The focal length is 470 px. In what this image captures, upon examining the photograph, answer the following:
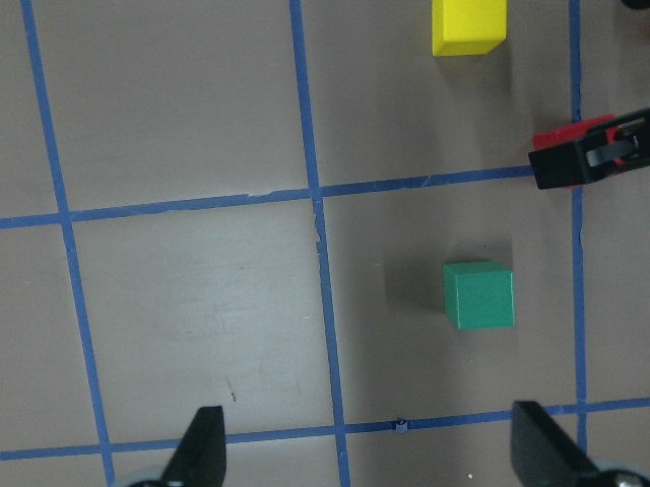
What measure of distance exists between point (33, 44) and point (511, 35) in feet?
1.404

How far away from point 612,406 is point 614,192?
21.2 centimetres

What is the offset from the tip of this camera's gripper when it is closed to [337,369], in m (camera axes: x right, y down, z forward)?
(-0.003, 0.065, 0.303)

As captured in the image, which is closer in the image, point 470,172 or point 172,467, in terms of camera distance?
point 172,467

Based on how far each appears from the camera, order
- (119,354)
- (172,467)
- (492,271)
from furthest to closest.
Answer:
1. (119,354)
2. (492,271)
3. (172,467)

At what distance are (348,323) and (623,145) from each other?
27.2cm

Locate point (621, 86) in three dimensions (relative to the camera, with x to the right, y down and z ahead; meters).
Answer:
(0.263, -0.142, 0.421)

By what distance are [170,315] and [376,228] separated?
0.216 metres

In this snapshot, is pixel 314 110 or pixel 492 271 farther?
pixel 314 110

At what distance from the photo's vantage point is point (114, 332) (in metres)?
0.462

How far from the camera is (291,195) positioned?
0.439 metres

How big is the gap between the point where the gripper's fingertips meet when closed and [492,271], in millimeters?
273

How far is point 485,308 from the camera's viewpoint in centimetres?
40.2

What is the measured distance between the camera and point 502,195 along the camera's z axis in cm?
43.6

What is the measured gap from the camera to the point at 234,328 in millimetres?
459

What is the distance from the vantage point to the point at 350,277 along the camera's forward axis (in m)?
0.450

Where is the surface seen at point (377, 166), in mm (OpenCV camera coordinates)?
(46, -73, 434)

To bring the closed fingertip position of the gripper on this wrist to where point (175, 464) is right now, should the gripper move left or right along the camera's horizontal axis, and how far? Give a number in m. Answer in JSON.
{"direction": "left", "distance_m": 0.049}

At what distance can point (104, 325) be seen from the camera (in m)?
0.461

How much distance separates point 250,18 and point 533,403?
0.393 metres

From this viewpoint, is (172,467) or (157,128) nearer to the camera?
(172,467)

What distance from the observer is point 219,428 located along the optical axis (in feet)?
0.459

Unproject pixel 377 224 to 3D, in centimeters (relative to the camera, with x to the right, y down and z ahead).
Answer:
(4.7, -1.9, 44.2)

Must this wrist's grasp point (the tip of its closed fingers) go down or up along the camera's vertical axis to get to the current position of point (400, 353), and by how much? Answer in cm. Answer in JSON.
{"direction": "down", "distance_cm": 4.8}

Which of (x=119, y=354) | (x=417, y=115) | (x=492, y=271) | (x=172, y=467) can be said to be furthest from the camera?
(x=119, y=354)

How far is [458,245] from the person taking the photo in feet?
1.455

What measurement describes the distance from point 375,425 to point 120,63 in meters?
0.420
